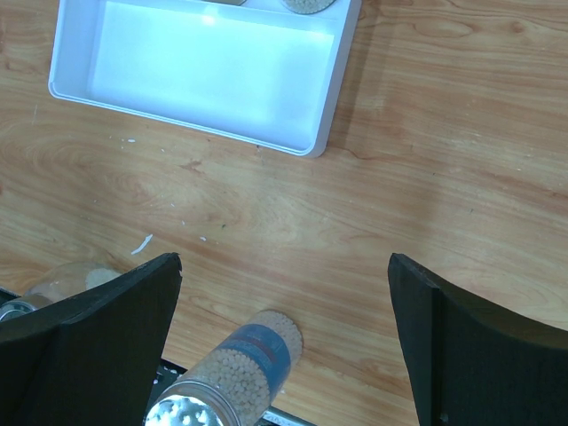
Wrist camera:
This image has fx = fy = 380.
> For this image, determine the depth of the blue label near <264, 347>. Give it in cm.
The estimated depth of the blue label near <264, 347> from the camera is 28.8 cm.
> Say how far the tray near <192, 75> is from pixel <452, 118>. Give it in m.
Taking depth into account, the tray near <192, 75> and pixel <452, 118> are 0.236 m apart.
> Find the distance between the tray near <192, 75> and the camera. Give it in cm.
The depth of the tray near <192, 75> is 36.2 cm.
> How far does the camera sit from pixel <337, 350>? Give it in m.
The camera is separated from pixel <337, 350> by 0.341 m.
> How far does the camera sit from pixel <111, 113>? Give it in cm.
Measured from the camera, pixel <111, 113> is 39.7 cm away.
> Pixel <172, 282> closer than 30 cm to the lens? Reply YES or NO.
YES
